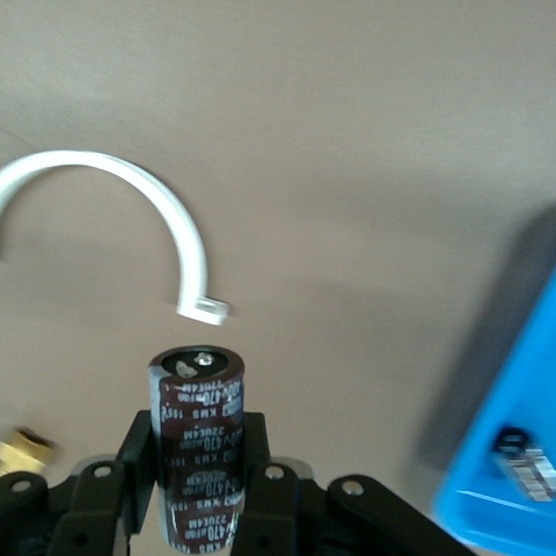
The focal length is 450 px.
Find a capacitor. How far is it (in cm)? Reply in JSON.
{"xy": [198, 445], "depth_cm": 13.1}
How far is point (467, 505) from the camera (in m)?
0.345
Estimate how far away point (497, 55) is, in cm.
26.3
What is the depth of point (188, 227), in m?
0.293
